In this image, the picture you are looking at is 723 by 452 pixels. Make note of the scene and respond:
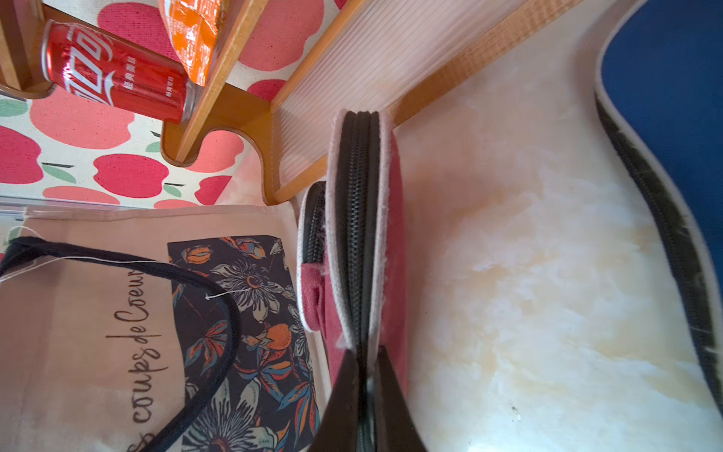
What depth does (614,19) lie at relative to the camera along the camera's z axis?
0.160 meters

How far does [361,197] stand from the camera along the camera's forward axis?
0.301ft

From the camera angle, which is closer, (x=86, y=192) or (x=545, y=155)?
(x=545, y=155)

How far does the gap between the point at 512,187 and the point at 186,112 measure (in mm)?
366

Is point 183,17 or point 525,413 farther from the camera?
point 183,17

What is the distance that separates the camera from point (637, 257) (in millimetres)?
144

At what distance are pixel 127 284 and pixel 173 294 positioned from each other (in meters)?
0.035

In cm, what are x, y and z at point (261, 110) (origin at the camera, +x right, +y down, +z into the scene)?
(-18.1, -18.2, 45.3)

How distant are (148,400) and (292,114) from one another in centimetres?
39.7

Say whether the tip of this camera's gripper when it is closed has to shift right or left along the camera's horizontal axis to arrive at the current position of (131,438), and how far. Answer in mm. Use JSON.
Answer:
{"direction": "left", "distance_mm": 162}

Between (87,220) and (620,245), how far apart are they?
0.430 meters

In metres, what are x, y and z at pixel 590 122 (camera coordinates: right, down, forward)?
(0.148, -0.058, 0.164)

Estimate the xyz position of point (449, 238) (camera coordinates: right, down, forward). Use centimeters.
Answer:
(7.7, 1.5, 22.4)

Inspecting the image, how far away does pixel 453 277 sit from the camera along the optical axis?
21.9 centimetres

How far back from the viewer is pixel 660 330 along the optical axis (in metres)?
0.136

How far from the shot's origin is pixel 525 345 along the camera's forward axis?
7.00 inches

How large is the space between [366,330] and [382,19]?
0.341m

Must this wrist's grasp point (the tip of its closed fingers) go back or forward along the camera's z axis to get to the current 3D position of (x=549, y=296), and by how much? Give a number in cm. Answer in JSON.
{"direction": "forward", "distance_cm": 7.6}

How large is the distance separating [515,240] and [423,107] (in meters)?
0.144

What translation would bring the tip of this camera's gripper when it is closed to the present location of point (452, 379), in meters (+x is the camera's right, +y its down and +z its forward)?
(0.075, 0.075, 0.117)

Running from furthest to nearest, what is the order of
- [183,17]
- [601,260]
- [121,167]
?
[121,167] → [183,17] → [601,260]

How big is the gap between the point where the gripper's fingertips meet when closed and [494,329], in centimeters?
14.2

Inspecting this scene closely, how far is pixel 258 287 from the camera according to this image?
306mm

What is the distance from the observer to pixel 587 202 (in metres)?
0.161

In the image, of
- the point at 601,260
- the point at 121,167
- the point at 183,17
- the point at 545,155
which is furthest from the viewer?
the point at 121,167

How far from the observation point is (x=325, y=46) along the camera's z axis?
14.79 inches

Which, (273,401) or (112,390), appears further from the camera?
(273,401)
